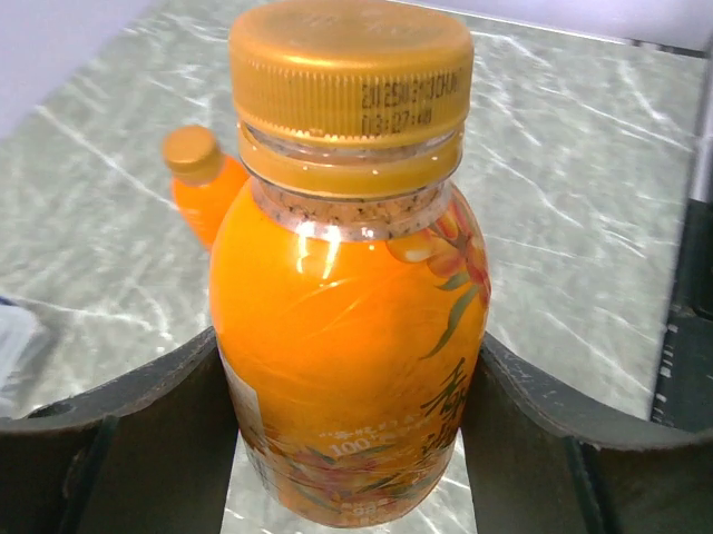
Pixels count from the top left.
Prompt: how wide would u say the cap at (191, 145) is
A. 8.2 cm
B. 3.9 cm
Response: B.

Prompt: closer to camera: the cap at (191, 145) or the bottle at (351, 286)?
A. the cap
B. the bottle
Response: B.

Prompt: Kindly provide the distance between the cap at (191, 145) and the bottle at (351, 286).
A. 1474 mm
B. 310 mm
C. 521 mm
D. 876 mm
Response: B.

